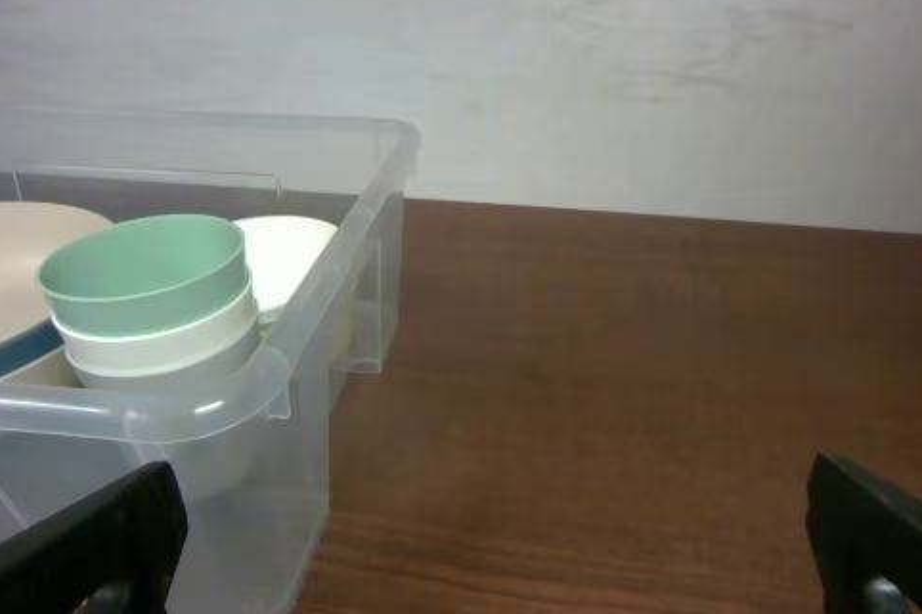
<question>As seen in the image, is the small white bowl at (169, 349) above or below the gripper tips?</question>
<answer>Above</answer>
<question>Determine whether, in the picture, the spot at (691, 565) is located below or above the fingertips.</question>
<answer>Below</answer>
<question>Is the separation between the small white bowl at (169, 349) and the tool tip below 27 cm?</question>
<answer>Yes</answer>
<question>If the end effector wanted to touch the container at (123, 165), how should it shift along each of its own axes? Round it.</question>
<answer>25 cm left, then 4 cm down, then 34 cm forward</answer>
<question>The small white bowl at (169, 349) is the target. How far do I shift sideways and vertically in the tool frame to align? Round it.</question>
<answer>12 cm left, then 6 cm down</answer>
